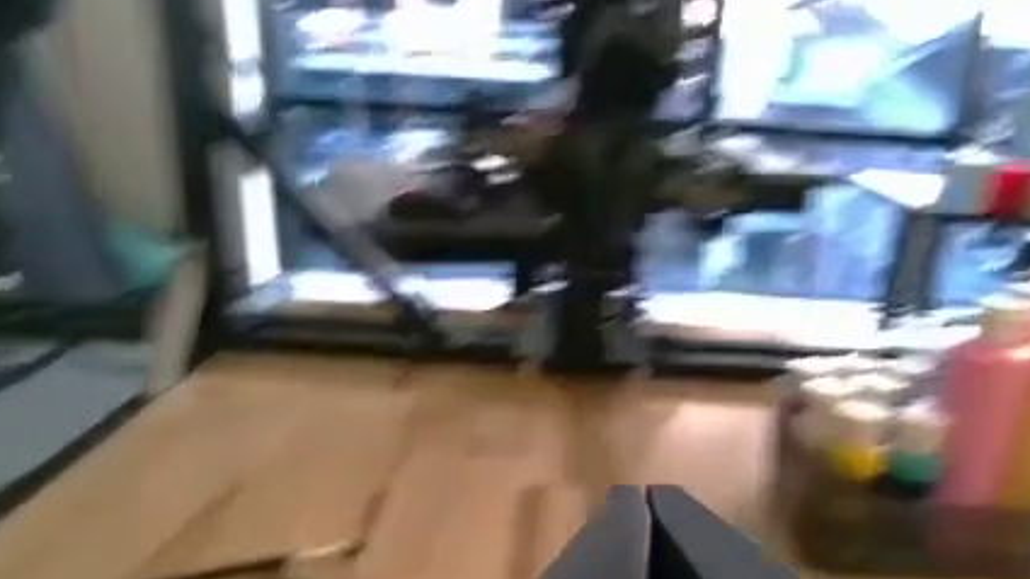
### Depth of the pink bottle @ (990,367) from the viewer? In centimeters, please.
The pink bottle @ (990,367) sits about 46.1cm away.

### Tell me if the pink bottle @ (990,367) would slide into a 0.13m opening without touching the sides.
Yes.

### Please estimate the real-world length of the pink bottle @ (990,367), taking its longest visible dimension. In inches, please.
It's about 5.1in long.

